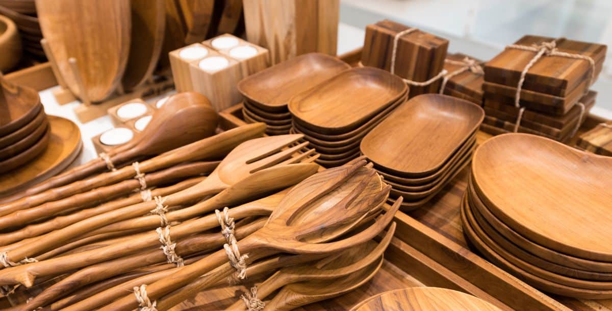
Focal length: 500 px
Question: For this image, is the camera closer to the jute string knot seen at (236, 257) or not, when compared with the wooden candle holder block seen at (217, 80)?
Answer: Yep.

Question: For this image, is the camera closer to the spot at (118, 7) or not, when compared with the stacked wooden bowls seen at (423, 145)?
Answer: Nope.

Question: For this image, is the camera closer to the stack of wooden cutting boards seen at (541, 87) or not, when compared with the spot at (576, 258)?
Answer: Nope.

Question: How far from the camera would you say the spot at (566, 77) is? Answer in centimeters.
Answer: 59.6 centimeters.

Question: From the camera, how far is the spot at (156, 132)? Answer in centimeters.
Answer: 61.7 centimeters.

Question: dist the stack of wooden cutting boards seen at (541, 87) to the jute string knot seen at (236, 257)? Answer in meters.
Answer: 0.434 meters.

